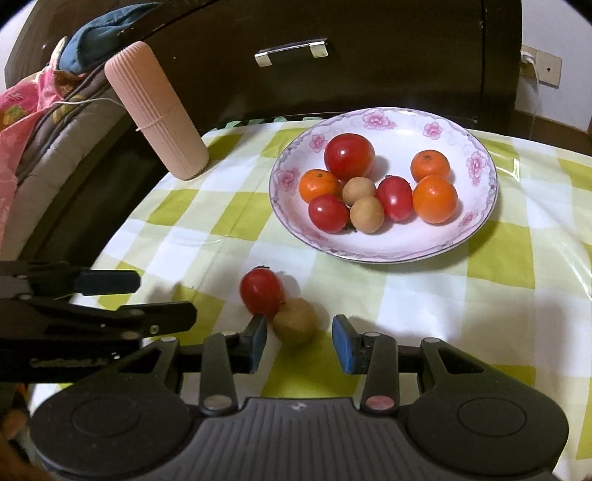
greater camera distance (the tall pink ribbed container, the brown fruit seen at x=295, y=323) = tall pink ribbed container
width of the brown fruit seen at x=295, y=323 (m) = 0.029
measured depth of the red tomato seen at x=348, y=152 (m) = 0.205
